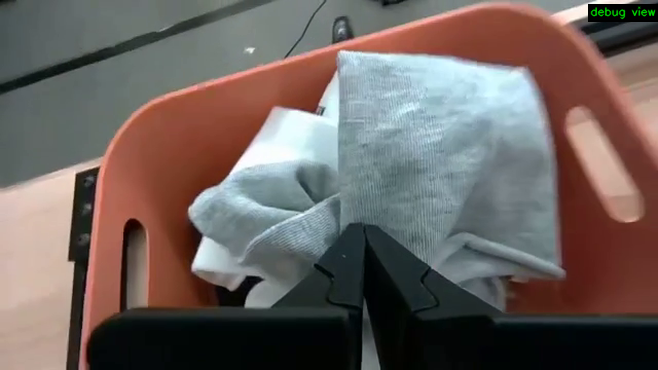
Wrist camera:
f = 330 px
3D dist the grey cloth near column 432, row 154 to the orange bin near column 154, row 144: 5 inches
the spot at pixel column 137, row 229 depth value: 6 inches
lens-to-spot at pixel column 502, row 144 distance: 5 inches
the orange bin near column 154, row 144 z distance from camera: 6 inches
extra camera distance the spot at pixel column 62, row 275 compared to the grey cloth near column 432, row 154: 4 inches
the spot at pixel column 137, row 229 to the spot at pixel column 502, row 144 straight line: 6 inches
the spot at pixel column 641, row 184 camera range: 4 inches
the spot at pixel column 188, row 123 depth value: 6 inches
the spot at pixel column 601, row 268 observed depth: 5 inches
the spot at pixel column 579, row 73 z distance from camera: 5 inches
